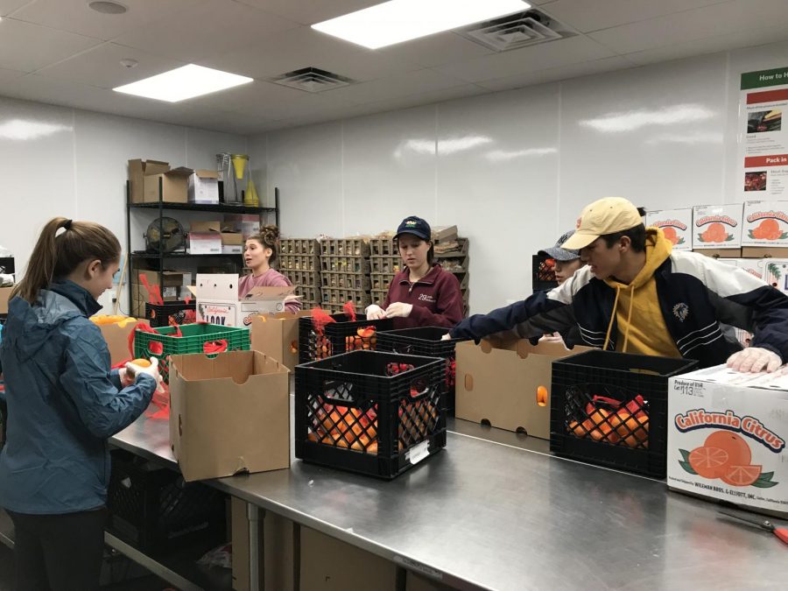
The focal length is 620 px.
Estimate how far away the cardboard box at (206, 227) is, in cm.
610.9
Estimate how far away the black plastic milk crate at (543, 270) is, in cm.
468.4
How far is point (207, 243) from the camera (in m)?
6.102
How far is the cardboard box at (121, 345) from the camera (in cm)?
261.1
